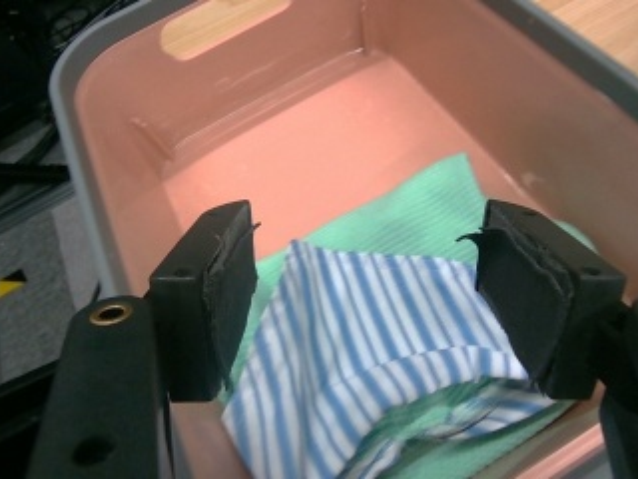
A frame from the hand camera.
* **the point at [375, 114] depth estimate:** 10.8 inches
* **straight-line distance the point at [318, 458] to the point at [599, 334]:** 4.7 inches
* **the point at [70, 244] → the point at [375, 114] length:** 42.1 inches
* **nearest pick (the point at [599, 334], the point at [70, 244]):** The point at [599, 334]
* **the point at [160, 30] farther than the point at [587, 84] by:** 3.1 inches
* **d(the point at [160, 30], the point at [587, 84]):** 8.4 inches
